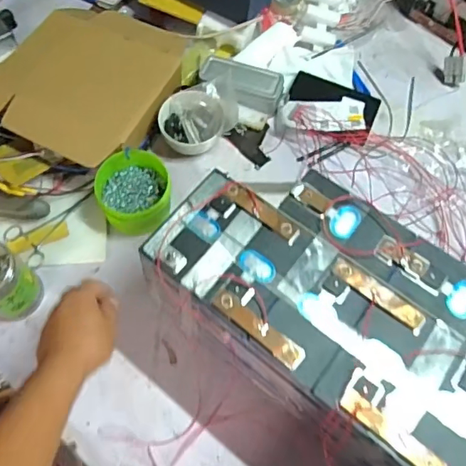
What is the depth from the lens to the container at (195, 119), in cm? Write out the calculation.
Opposite edges: (157, 122), (224, 122)
True size parallel to the image plane: about 12.0 cm
Size in the image = 224 - 157 = 67 px
Focal length: about 490 px
Depth = focal length * true size / size in the image = 490 * 12.0 / 67 = 87.8 cm
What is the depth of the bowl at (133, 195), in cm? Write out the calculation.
Opposite edges: (132, 149), (132, 235)
True size parallel to the image plane: about 14.1 cm
Size in the image = 235 - 149 = 86 px
Depth = focal length * true size / size in the image = 490 * 14.1 / 86 = 80.3 cm
